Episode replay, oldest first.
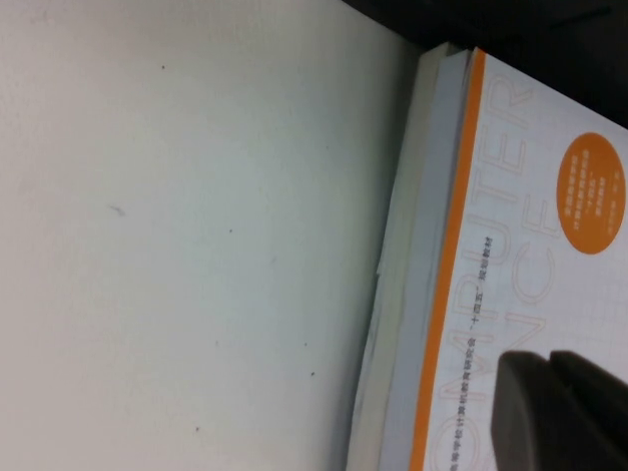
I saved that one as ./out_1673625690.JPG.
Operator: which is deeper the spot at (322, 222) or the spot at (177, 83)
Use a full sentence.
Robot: Between the spot at (177, 83) and the spot at (322, 222), the one that lies farther from the camera is the spot at (322, 222).
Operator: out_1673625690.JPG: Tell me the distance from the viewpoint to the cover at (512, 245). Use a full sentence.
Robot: The camera's distance to the cover at (512, 245) comes out to 25.3 centimetres.
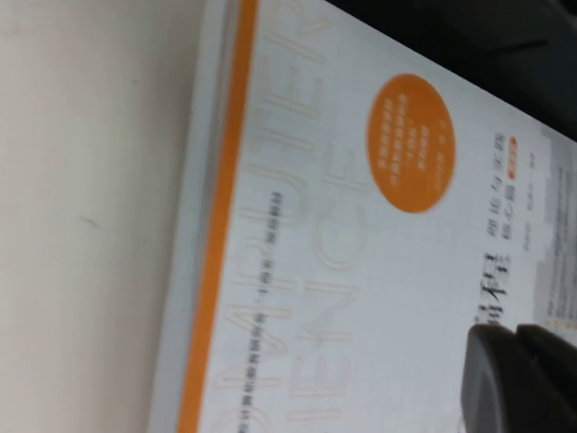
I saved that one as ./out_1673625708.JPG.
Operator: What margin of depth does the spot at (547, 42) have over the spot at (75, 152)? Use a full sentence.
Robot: In this image, the spot at (547, 42) is behind the spot at (75, 152) by roughly 3.4 centimetres.
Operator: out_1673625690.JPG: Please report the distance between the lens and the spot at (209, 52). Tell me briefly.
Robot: The spot at (209, 52) sits 23.7 centimetres from the camera.
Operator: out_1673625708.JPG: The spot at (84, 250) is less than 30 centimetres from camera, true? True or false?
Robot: True.
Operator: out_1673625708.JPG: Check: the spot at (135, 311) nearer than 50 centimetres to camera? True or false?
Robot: True.
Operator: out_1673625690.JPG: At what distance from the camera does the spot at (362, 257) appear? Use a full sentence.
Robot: Along the camera's viewing axis, the spot at (362, 257) is 27.4 centimetres out.
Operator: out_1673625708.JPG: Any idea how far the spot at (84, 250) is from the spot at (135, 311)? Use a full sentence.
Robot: The segment joining the spot at (84, 250) and the spot at (135, 311) has a length of 3.0 centimetres.
